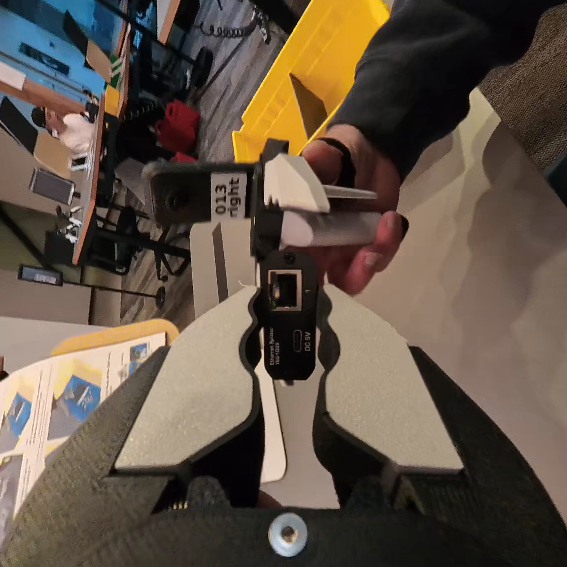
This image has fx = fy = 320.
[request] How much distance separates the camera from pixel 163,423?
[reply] about 6.8 cm
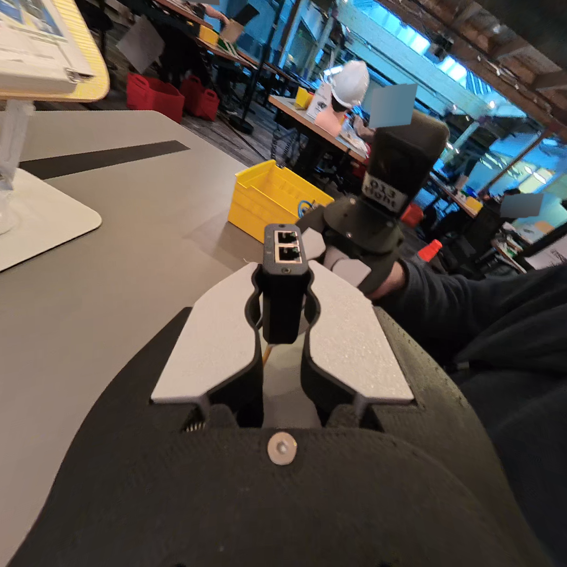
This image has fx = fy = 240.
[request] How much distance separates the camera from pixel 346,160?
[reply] about 163.0 cm
